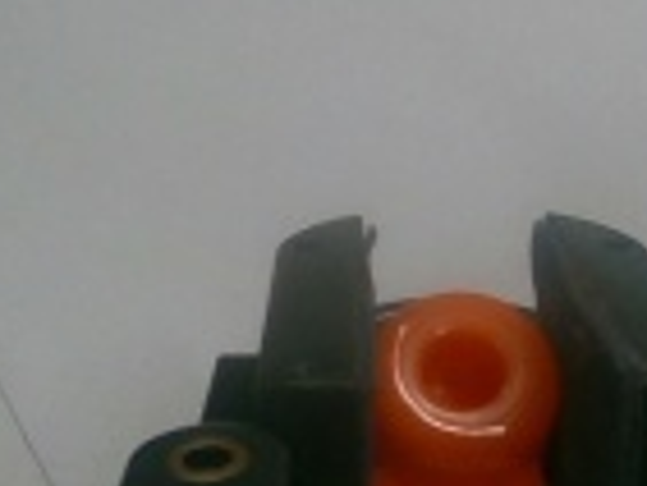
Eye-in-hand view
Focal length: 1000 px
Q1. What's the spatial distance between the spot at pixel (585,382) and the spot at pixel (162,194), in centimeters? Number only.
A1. 11

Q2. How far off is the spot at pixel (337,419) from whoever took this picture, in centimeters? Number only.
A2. 8

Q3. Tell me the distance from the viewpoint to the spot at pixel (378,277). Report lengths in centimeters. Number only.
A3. 16

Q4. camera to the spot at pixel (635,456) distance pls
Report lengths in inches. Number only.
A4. 3

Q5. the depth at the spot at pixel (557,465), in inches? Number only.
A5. 4

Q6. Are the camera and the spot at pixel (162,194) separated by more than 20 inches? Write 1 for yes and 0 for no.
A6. 0

